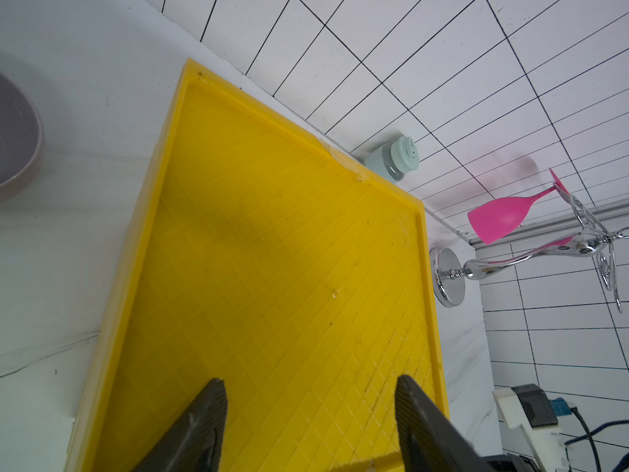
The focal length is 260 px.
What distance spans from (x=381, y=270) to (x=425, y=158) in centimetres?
50.2

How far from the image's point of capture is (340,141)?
578 mm

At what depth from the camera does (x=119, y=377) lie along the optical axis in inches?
3.19

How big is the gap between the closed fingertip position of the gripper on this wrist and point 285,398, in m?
0.028

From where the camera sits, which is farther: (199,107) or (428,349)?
(428,349)

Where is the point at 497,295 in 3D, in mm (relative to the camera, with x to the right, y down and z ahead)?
(570, 176, 849)

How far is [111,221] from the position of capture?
0.269 metres

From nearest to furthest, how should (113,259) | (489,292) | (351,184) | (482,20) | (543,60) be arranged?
(351,184), (113,259), (482,20), (543,60), (489,292)

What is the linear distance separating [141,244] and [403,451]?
0.109 metres

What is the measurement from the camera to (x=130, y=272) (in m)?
0.091

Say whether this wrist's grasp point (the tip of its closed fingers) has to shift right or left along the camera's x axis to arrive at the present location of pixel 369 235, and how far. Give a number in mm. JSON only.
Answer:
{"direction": "right", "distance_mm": 41}

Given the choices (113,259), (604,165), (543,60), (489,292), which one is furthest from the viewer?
(489,292)

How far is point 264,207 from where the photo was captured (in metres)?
0.133

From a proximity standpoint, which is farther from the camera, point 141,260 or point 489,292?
point 489,292

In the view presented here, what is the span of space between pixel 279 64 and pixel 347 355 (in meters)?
0.447

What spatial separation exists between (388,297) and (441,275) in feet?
1.860

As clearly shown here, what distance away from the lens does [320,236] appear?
0.154m

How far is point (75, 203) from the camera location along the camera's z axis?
0.829 ft

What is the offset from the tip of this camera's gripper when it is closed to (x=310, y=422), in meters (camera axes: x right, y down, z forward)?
(0.002, 0.029, 0.026)

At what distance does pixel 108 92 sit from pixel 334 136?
39.3 centimetres

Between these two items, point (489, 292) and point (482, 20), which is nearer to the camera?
point (482, 20)

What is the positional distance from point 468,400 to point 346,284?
0.696 m

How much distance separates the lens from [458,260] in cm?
74.2

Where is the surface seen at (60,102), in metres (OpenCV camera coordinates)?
(-0.264, -0.130, 0.265)

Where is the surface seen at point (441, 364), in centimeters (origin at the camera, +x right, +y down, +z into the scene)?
(9.0, 8.6, 19.2)

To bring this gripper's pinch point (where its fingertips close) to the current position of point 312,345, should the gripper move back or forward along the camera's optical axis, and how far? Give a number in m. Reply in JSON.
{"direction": "forward", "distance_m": 0.038}

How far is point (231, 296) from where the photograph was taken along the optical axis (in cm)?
11.1
